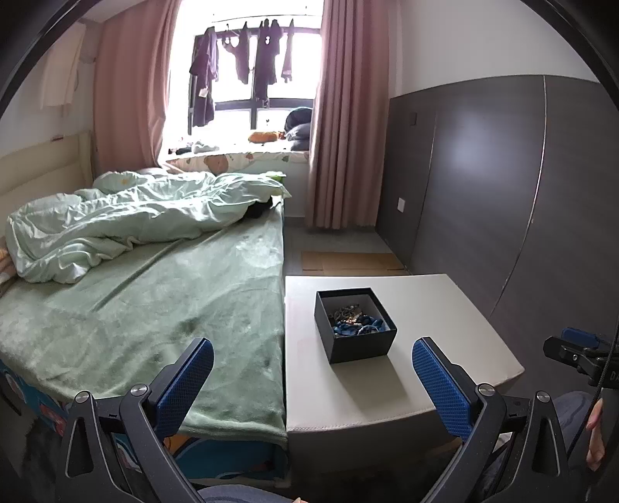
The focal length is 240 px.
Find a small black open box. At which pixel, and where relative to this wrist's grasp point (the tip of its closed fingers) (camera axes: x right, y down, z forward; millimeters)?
[355,325], offset (69, 53, 230)

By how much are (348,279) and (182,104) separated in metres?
2.759

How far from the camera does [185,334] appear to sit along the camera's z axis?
36.6cm

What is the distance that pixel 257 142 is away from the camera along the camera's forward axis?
2.121 m

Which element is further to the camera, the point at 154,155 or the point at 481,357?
the point at 154,155

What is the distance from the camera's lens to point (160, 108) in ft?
4.060

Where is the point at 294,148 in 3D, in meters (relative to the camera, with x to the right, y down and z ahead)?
(-0.130, -0.960, 1.728)

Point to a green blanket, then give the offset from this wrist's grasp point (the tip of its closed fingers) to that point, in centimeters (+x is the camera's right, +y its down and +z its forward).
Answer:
(154, 309), offset (-31.5, 4.7, 27.1)

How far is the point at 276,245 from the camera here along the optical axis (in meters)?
0.715

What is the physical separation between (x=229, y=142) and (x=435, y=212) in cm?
203.8

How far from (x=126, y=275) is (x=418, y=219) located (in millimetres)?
1436

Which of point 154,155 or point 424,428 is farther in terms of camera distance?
point 154,155

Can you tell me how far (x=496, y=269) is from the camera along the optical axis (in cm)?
71.4

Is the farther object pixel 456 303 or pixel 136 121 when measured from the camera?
pixel 136 121

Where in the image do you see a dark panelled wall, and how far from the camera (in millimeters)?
(502, 186), 641 millimeters

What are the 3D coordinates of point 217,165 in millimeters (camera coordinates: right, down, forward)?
(-744, -822, 1658)

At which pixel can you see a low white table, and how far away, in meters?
[445, 321], 0.428 meters

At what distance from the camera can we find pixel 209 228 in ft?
2.418

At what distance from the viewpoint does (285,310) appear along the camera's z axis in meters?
0.446

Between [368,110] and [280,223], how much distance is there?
1.264 m

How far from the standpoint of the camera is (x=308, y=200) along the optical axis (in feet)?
5.848
